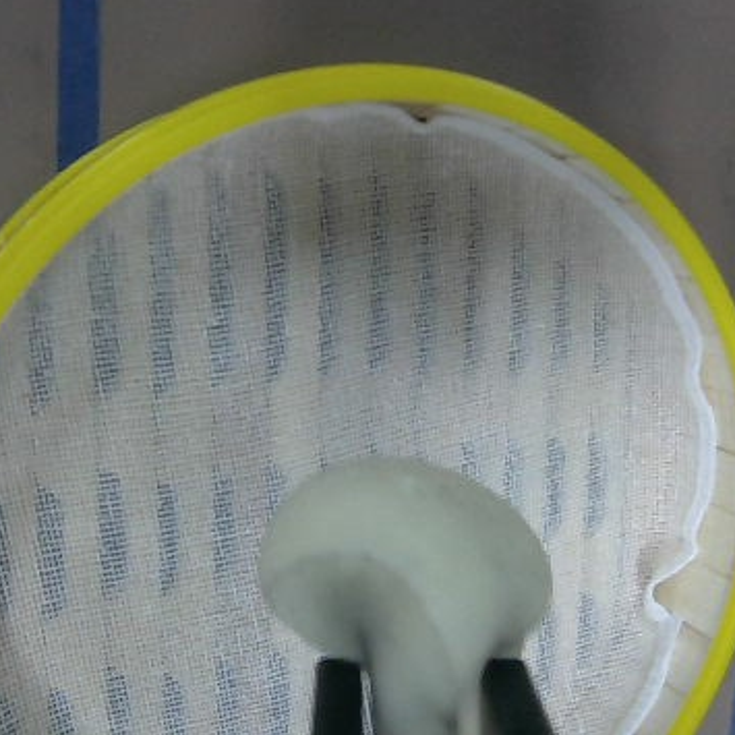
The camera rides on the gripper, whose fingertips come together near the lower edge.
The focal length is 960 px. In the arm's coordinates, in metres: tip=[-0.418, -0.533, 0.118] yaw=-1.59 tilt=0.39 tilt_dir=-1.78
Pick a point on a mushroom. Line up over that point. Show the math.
Mushroom: at (408, 591)
Where the gripper would land: (423, 719)
Gap right in the picture ≈ -0.001 m
Gap up in the picture ≈ 0.022 m
Picture right, in the arm's axes = (cos(yaw), sin(yaw)) = (cos(-1.59), sin(-1.59)) = (-0.019, -1.000)
Picture up, in the arm's axes = (-sin(yaw), cos(yaw)) = (1.000, -0.019)
Move = gap right × picture right + gap up × picture up = -0.001 × (-0.019, -1.000) + 0.022 × (1.000, -0.019) = (0.022, 0.001) m
Target = tip + move = (-0.418, -0.533) + (0.022, 0.001) = (-0.396, -0.532) m
Distance to move = √(0.022² + 0.001²) = 0.022 m
Lined up before the move (within 0.02 m)? 0.022 ≥ 0.02, so no
